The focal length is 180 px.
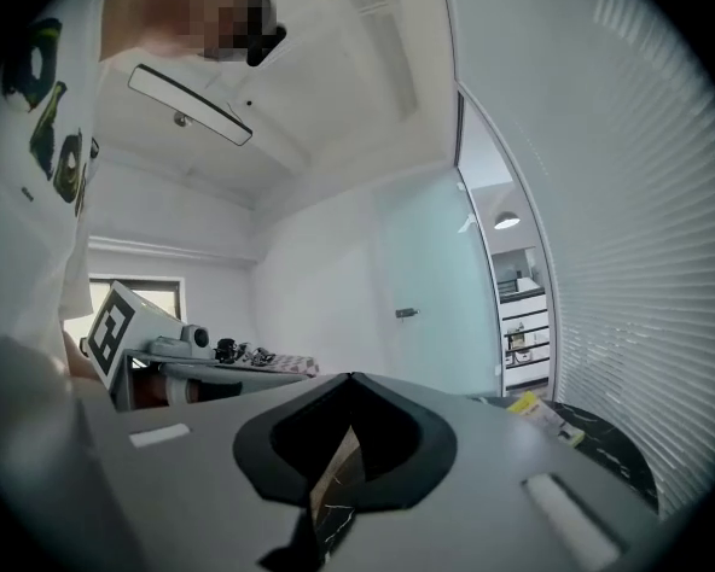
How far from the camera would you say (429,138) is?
4.596 ft

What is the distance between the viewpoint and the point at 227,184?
209.5 cm

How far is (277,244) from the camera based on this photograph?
1.91 meters

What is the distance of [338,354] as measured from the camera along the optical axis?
5.505 feet

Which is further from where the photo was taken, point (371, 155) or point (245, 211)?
point (245, 211)

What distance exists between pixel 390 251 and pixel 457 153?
118.1 cm

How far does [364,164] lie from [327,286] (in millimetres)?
1361

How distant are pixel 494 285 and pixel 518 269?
1.10 meters

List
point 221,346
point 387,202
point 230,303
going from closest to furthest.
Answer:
point 221,346, point 387,202, point 230,303

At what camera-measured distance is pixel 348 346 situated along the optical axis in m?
1.66

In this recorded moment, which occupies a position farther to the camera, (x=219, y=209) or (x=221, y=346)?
(x=219, y=209)

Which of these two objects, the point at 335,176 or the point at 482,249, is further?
the point at 335,176

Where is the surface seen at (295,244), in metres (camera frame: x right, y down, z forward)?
(-0.657, -0.442, 1.852)

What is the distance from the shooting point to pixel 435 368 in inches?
58.96

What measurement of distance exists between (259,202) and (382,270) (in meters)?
1.79

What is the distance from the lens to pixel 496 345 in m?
1.39

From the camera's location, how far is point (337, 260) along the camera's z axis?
5.696 feet

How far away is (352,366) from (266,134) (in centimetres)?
274.9

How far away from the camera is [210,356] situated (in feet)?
0.52

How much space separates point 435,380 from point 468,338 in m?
0.48

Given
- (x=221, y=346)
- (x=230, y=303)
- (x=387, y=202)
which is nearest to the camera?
(x=221, y=346)

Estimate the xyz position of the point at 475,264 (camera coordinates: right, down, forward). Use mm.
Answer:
(1063, -191, 1484)

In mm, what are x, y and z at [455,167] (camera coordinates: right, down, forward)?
(1008, -1216, 1549)
